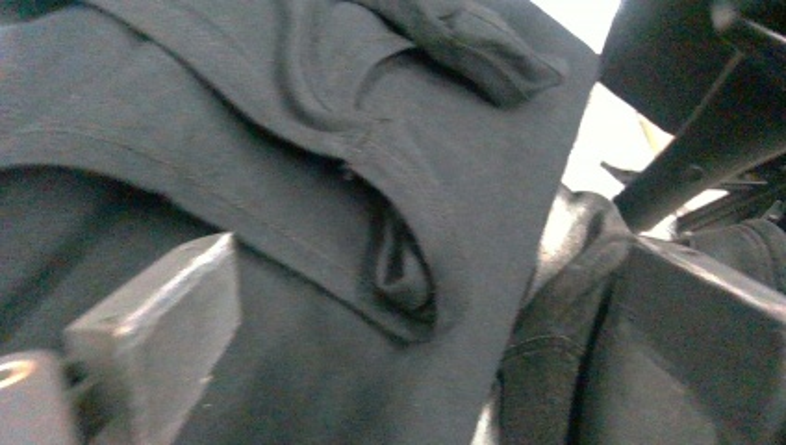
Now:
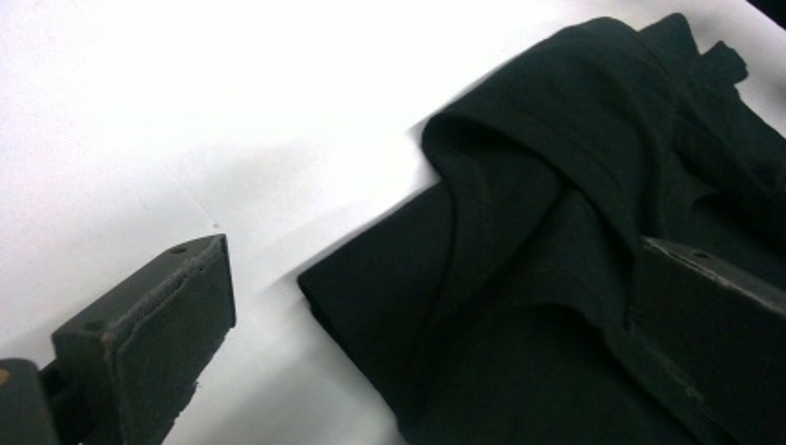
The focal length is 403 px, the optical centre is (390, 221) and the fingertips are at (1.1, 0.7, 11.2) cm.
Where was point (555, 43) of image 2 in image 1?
out of view
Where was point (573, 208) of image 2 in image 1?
[137, 61]
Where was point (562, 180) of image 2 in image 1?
[132, 33]
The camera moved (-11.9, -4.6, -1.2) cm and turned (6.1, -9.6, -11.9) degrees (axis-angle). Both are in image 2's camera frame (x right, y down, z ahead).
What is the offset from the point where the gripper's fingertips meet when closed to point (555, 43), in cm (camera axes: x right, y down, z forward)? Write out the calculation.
Same point in image 1: out of view, so can't triangulate
Depth ~ 21.6 cm
Right of the camera = (x - centre x) * depth / focal length = (555 - 390) * 21.6 / 403 = 8.8 cm
Down from the camera = (y - centre y) * depth / focal length = (43 - 221) * 21.6 / 403 = -9.5 cm
Offset = (right, down, depth) - fingertips = (8.8, -9.5, 21.6) - (1.1, 0.7, 11.2) = (7.7, -10.2, 10.4) cm
Between the fingers? no
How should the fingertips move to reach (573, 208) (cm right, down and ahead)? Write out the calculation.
Same point in image 1: (137, 61)
Lens distortion: small
Without the rotation = (137, 61) rotated by (-6.1, 9.6, 11.9) degrees = (259, 82)
Disparity in x = 259 - 573 = -314 px
Pixels from centre = 259 - 390 = -131 px
Depth = (focal length * move right - pixels from centre * move ahead) / disparity = (403 * (-11.9) - (-131) * (-1.2)) / (-314) = (-4795.7 - 157.2) / (-314) = -4952.9 / (-314) = 15.8 cm
Right of the camera = (x - centre x) * depth / focal length = (573 - 390) * 15.8 / 403 = 7.2 cm
Down from the camera = (y - centre y) * depth / focal length = (208 - 221) * 15.8 / 403 = -0.5 cm
Offset = (right, down, depth) - fingertips = (7.2, -0.5, 15.8) - (1.1, 0.7, 11.2) = (6.1, -1.2, 4.6) cm
Between the fingers? no
